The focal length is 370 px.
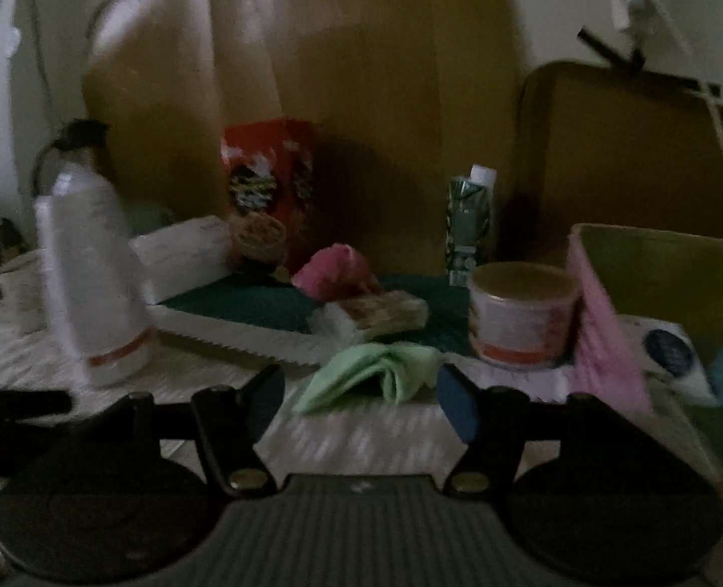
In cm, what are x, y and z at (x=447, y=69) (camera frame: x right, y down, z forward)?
(9.4, -24.5, 34.7)

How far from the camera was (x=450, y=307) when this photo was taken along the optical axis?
327 mm

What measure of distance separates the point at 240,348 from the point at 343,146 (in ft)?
0.90

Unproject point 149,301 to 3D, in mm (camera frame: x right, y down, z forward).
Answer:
(-230, 10, 358)

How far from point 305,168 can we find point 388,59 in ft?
0.52

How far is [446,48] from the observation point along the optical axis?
1.104 feet

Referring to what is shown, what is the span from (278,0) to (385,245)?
1.171 ft

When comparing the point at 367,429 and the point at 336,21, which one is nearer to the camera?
the point at 367,429

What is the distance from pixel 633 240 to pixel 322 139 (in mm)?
365

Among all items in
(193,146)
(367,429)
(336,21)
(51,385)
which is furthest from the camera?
(193,146)

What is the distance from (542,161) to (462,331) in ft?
0.71

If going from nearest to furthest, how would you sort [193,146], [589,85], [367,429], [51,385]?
1. [367,429]
2. [51,385]
3. [589,85]
4. [193,146]

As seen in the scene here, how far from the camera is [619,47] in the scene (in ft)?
0.89

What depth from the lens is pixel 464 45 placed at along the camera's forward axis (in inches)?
12.96

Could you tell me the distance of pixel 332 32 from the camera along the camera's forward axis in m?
0.36

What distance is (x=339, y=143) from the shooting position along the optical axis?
423 millimetres

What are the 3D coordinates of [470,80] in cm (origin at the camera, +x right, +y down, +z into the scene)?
(11.9, -23.1, 34.4)

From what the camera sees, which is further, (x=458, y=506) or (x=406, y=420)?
(x=406, y=420)

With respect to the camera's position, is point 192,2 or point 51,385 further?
point 192,2

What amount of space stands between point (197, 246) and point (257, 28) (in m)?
0.30

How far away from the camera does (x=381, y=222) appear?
44.4 cm

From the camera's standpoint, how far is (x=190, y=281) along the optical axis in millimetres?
389

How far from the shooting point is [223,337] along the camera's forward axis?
0.957 ft
